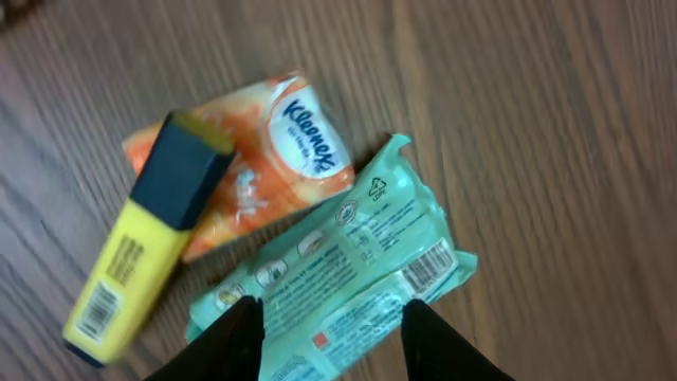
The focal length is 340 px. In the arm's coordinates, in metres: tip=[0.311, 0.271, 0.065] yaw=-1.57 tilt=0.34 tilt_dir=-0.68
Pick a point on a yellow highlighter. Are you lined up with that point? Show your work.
Yellow highlighter: at (191, 152)
Spot straight below the gripper: (310, 256)
Offset right in the image ~ -0.039 m
Offset up in the image ~ 0.044 m
Image right, in the arm's axes = (cos(yaw), sin(yaw)) = (cos(-1.57), sin(-1.57)) = (0.001, -1.000)
Image up, in the arm's axes = (-sin(yaw), cos(yaw)) = (1.000, 0.001)
Move = offset right * image right + offset up * image up = -0.039 * (0.001, -1.000) + 0.044 * (1.000, 0.001) = (0.044, 0.039) m
Goal = tip + move = (0.311, 0.271) + (0.044, 0.039) = (0.355, 0.310) m
Distance to move = sqrt(0.044**2 + 0.039**2) = 0.059 m
Lined up (within 0.02 m)? 0.059 >= 0.02, so no
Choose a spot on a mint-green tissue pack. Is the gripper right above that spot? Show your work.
Mint-green tissue pack: at (365, 257)
Spot straight below the gripper: (310, 256)
Offset right in the image ~ 0.024 m
Offset up in the image ~ -0.003 m
Image right, in the arm's axes = (cos(yaw), sin(yaw)) = (cos(-1.57), sin(-1.57)) = (0.001, -1.000)
Image up, in the arm's axes = (-sin(yaw), cos(yaw)) = (1.000, 0.001)
Move = offset right * image right + offset up * image up = 0.024 * (0.001, -1.000) + (-0.003) * (1.000, 0.001) = (-0.003, -0.024) m
Goal = tip + move = (0.311, 0.271) + (-0.003, -0.024) = (0.308, 0.247) m
Distance to move = sqrt((-0.003)**2 + (-0.024)**2) = 0.024 m
Lined up (within 0.02 m)? 0.024 >= 0.02, so no
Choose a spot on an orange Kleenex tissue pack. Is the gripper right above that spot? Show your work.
Orange Kleenex tissue pack: at (290, 169)
Spot straight below the gripper: (310, 256)
Offset right in the image ~ -0.007 m
Offset up in the image ~ 0.036 m
Image right, in the arm's axes = (cos(yaw), sin(yaw)) = (cos(-1.57), sin(-1.57)) = (0.001, -1.000)
Image up, in the arm's axes = (-sin(yaw), cos(yaw)) = (1.000, 0.001)
Move = offset right * image right + offset up * image up = -0.007 * (0.001, -1.000) + 0.036 * (1.000, 0.001) = (0.036, 0.007) m
Goal = tip + move = (0.311, 0.271) + (0.036, 0.007) = (0.347, 0.278) m
Distance to move = sqrt(0.036**2 + 0.007**2) = 0.037 m
Lined up (within 0.02 m)? 0.037 >= 0.02, so no
